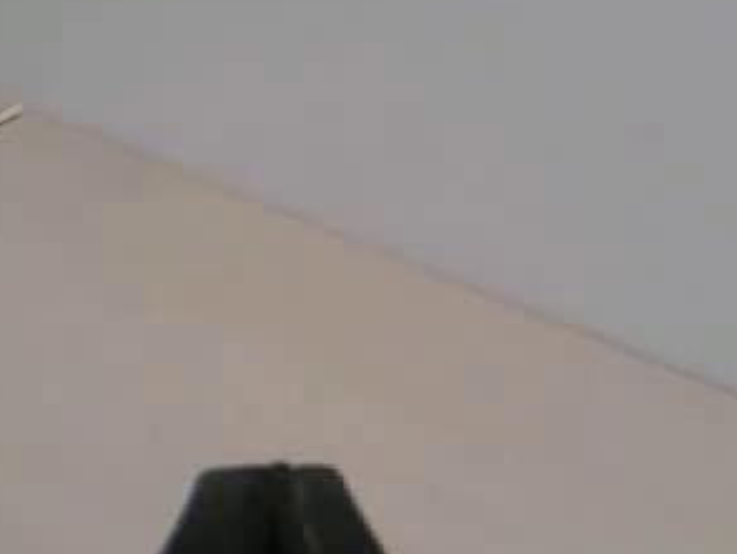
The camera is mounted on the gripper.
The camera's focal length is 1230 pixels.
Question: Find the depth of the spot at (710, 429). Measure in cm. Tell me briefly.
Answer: About 64.6 cm.

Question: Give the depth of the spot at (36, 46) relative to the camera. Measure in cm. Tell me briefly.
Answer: Close to 72.3 cm.

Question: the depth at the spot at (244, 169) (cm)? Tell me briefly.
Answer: Depth: 71.8 cm.

